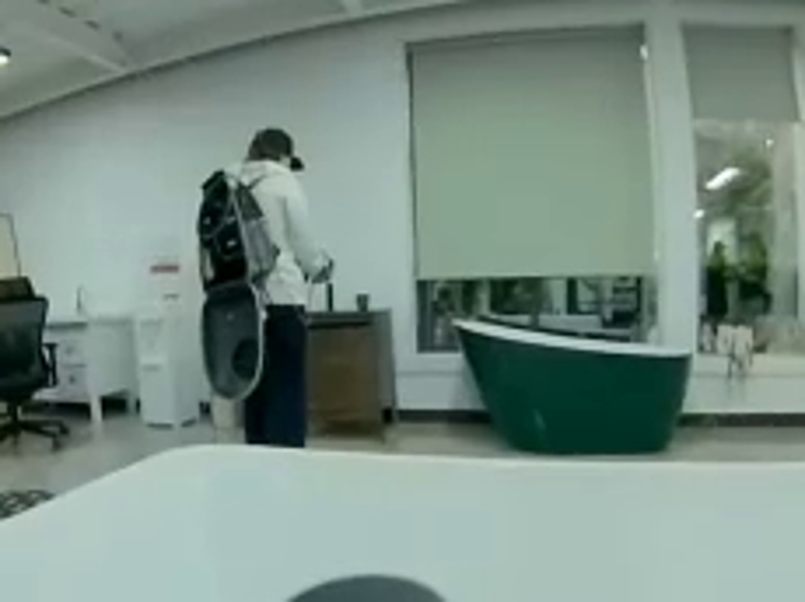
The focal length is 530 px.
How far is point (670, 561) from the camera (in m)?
0.677
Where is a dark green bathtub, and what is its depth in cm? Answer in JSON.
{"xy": [558, 390], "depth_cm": 251.7}
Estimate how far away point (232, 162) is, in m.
3.593
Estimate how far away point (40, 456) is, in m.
2.720
